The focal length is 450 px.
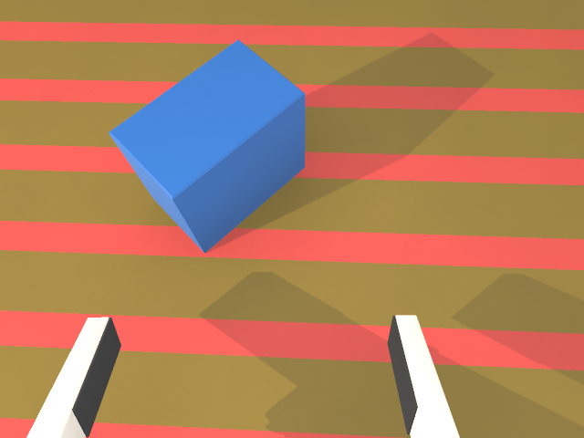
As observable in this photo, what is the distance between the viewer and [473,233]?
160 mm

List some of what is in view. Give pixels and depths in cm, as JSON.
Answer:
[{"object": "block", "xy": [217, 142], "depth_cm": 12.5}]

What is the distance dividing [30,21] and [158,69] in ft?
0.22

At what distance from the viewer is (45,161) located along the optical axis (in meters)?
0.18

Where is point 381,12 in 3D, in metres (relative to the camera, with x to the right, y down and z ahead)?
(0.040, -0.092, 0.203)

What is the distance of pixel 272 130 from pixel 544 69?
0.420ft

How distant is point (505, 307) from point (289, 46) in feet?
0.44

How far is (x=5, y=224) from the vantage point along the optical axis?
0.17 metres

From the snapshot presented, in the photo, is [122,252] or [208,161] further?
[122,252]

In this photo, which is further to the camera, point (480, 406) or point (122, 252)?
point (122, 252)

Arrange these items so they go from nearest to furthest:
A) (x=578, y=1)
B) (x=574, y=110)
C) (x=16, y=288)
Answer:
(x=16, y=288) → (x=574, y=110) → (x=578, y=1)

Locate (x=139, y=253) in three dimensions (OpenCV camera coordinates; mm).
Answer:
(-54, 12, 159)

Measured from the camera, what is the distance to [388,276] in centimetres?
15.4

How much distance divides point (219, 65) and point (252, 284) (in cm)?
7.1

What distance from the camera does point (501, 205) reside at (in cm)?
16.4

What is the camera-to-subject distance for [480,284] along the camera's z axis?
152mm

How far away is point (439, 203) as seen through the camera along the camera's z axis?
0.539 feet

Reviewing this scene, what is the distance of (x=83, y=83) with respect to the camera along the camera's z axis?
0.19m
